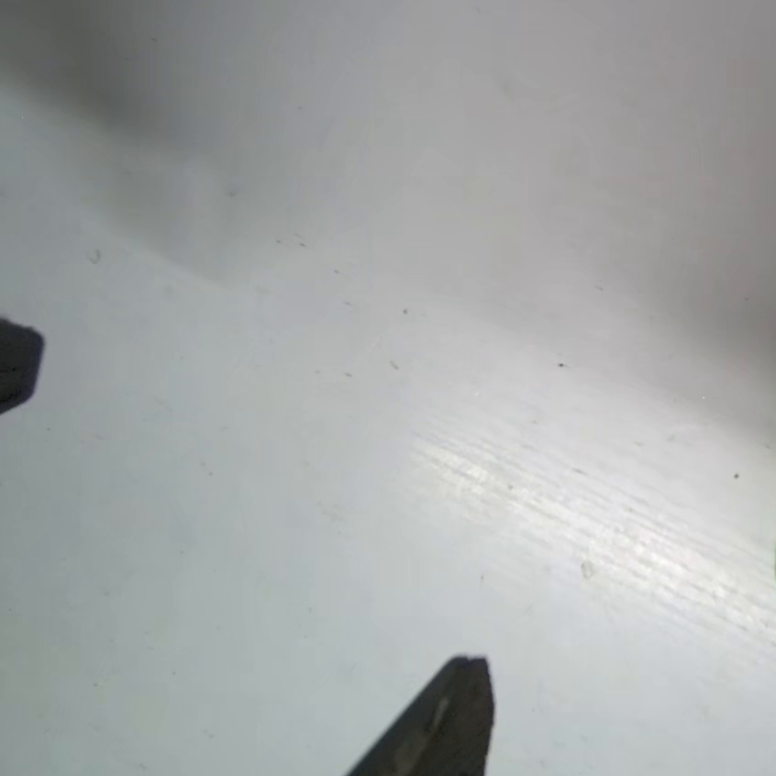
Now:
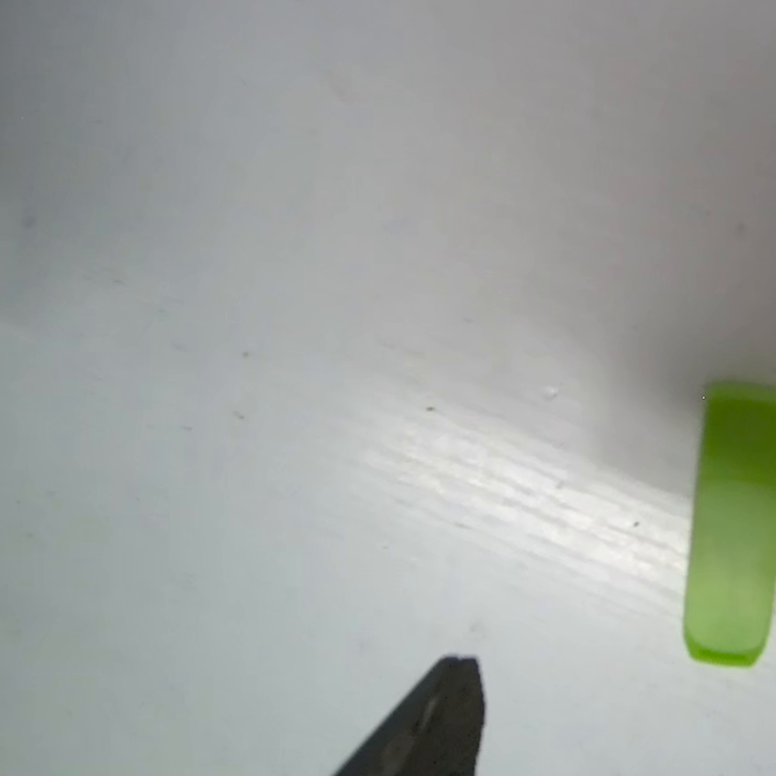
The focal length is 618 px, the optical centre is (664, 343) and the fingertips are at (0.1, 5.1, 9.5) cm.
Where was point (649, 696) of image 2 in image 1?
[739, 637]
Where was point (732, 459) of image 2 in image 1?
out of view
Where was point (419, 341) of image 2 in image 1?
[556, 304]
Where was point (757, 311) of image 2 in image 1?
out of view
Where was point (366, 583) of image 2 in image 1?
[489, 521]
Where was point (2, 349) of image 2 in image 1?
[197, 300]
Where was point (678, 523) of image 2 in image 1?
[774, 476]
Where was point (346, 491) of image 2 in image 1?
[480, 436]
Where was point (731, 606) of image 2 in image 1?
out of view
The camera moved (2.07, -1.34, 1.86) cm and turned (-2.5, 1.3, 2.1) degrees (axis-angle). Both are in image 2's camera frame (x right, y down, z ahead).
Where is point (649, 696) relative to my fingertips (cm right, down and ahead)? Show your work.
Match in image 1: (739, 637)
Lens distortion: small
Corrected for the turn = (739, 637) rotated by (2.5, -1.3, -2.1) degrees = (733, 601)
Disparity in y = 601 - 696 = -95 px
Pixels from centre = 601 - 343 = 258 px
Depth = (focal length * move down - pixels from centre * move ahead) / disparity = (618 * (-1.34) - 258 * 1.86) / (-95) = (-828.12 - 479.88) / (-95) = -1308 / (-95) = 13.8 cm
Right of the camera ~ -0.3 cm
Down from the camera ~ 7.4 cm
Offset = (right, down, depth) - fingertips = (-0.3, 7.4, 13.8) - (0.1, 5.1, 9.5) = (-0.4, 2.3, 4.3) cm
Between the fingers? no
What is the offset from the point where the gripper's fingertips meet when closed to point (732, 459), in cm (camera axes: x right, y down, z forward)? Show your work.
Match in image 1: out of view, so can't triangulate
Depth by eye ~ 12.2 cm
Right of the camera ~ 1.4 cm
Down from the camera ~ 2.1 cm
Offset = (right, down, depth) - fingertips = (1.4, 2.1, 12.2) - (0.1, 5.1, 9.5) = (1.3, -3.0, 2.7) cm
Between the fingers? no
